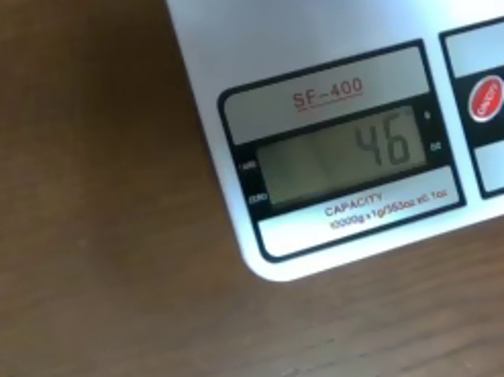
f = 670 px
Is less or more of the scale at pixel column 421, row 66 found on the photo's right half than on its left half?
more
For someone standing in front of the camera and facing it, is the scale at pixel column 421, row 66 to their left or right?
left
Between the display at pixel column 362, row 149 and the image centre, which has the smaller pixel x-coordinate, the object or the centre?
the centre
